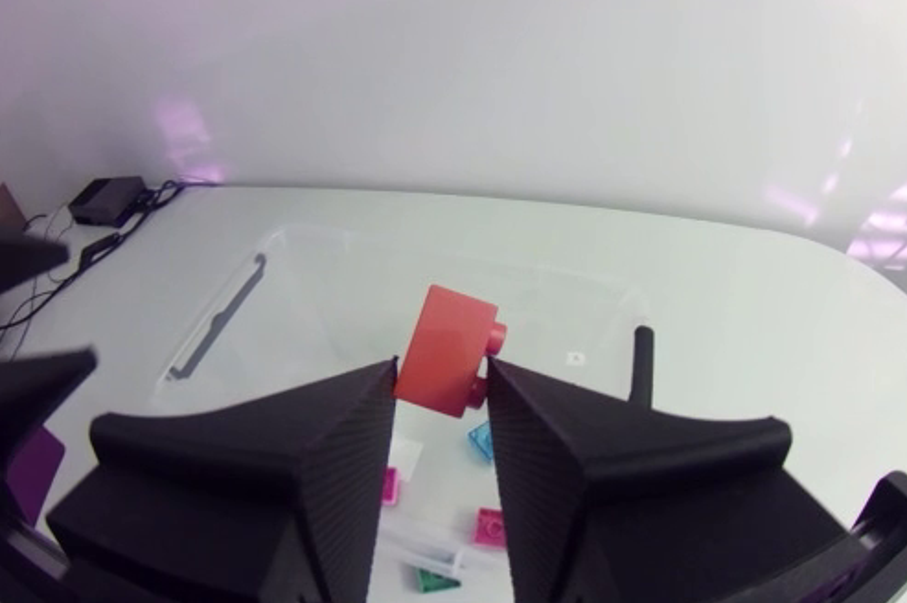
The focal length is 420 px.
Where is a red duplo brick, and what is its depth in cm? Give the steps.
Pixel: (447, 344)
Opposite edges: (431, 411), (472, 296)
Size in pixels = sqrt((472 - 431)^2 + (411 - 296)^2) = 122 px
Actual size: about 3.3 cm
Depth = focal length * actual size / size in pixels = 420 * 3.3 / 122 = 11.4 cm
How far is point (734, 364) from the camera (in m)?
0.372
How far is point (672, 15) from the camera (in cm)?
38.4
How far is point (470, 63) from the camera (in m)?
0.496
